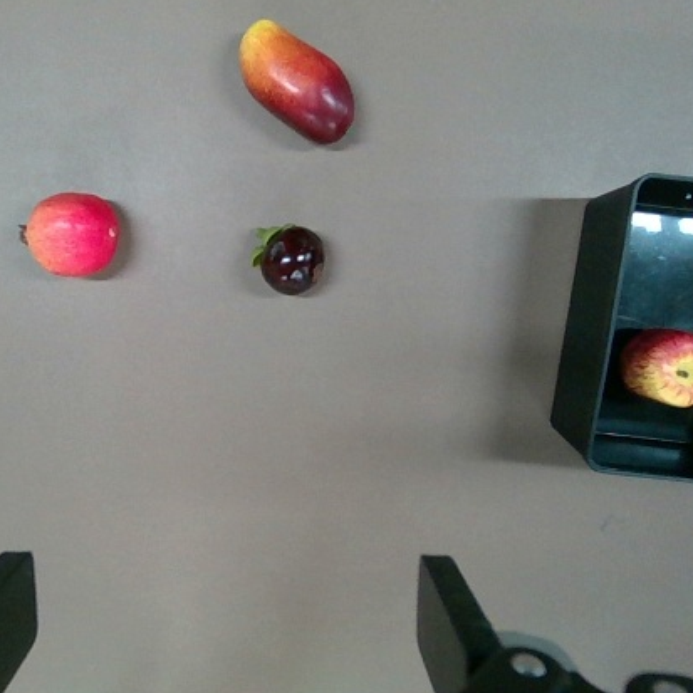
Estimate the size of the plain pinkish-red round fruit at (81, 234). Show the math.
Physical size ~ 8.4 cm
Edges: (20, 234), (118, 234)
Apparent size = 118 - 20 = 98 px
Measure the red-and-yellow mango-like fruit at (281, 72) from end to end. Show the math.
Physical size ~ 11.4 cm
Edges: (240, 45), (352, 120)
Apparent size = sqrt((352 - 240)**2 + (120 - 45)**2) = 135 px
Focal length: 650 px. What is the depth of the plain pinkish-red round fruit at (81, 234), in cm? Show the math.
Distance from the camera = focal length * physical size / apparent size = 650 * 8.4 / 98 = 55.7 cm
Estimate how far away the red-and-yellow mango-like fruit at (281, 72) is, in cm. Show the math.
Distance from the camera = focal length * physical size / apparent size = 650 * 11.4 / 135 = 54.9 cm
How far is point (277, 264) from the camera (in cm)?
56.5
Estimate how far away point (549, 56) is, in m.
0.58
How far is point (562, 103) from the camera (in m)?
0.59
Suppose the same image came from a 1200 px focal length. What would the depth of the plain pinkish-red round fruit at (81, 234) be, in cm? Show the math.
Distance from the camera = focal length * physical size / apparent size = 1200 * 8.4 / 98 = 102.9 cm
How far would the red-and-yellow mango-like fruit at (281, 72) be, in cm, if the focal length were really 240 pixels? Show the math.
Distance from the camera = focal length * physical size / apparent size = 240 * 11.4 / 135 = 20.3 cm
